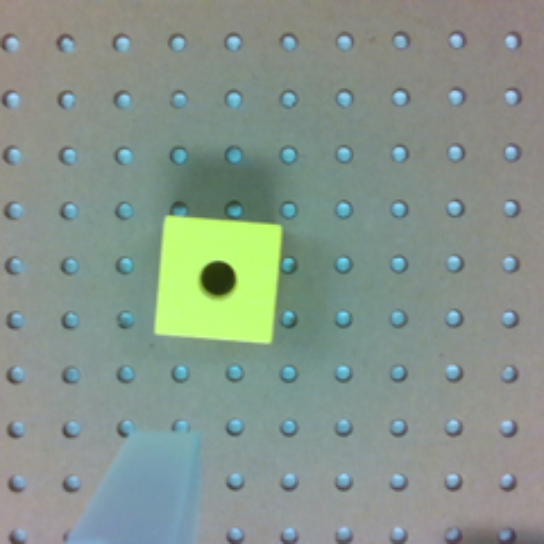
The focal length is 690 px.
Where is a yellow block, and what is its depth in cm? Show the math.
Pixel: (221, 266)
Edges: (213, 339), (223, 221)
Span in pixels = √((223 - 213)² + (339 - 221)²) = 118 px
Real span ≈ 4.9 cm
Distance = focal length × real span / span in pixels = 690 × 4.9 / 118 = 28.7 cm
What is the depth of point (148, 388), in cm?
31.8
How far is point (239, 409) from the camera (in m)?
0.317
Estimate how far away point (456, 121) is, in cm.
31.3
